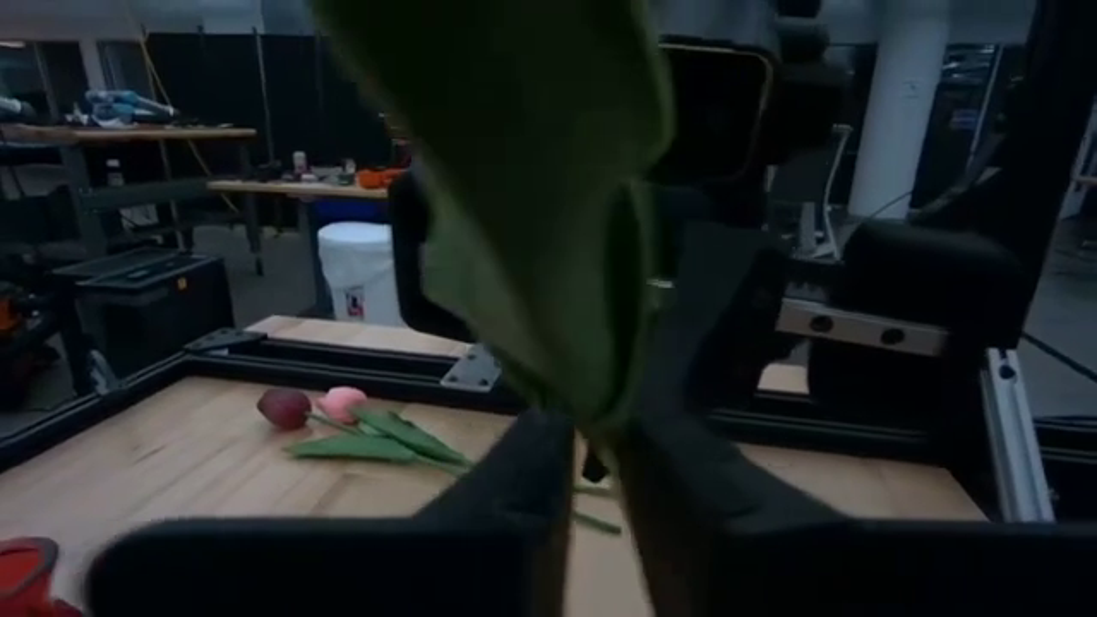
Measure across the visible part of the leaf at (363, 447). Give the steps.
Physical span ~ 9.9 cm
Edge pixels: (295, 443), (412, 451)
Span in the image = sqrt((412 - 295)**2 + (451 - 443)**2) = 117 px
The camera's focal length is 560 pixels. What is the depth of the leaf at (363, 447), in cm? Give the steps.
Distance = focal length * physical span / span in the image = 560 * 9.9 / 117 = 47.4 cm
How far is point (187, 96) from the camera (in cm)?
382.4
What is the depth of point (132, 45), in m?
3.938
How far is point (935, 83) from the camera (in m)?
4.112
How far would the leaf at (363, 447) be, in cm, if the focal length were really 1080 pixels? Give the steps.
Distance = focal length * physical span / span in the image = 1080 * 9.9 / 117 = 91.4 cm
